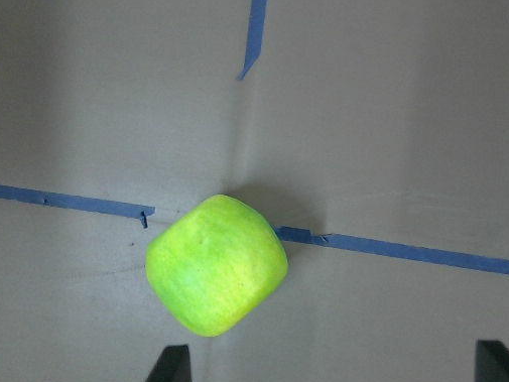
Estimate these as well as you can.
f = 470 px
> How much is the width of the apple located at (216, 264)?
76mm
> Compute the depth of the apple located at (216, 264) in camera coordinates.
260mm
